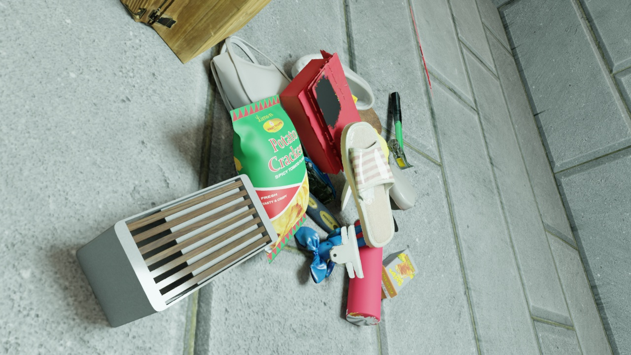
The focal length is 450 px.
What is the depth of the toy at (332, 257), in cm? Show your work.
Edges: (296, 242), (364, 242)
Actual size parallel to the image plane ≈ 13.6 cm
Size in pixels = 364 - 296 = 68 px
Distance = focal length * actual size / size in pixels = 450 * 13.6 / 68 = 90.0 cm
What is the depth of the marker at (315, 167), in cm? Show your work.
Edges: (301, 149), (332, 186)
Actual size parallel to the image plane ≈ 10.7 cm
Size in pixels = sqrt((332 - 301)^2 + (186 - 149)^2) = 48 px
Distance = focal length * actual size / size in pixels = 450 * 10.7 / 48 = 100.3 cm
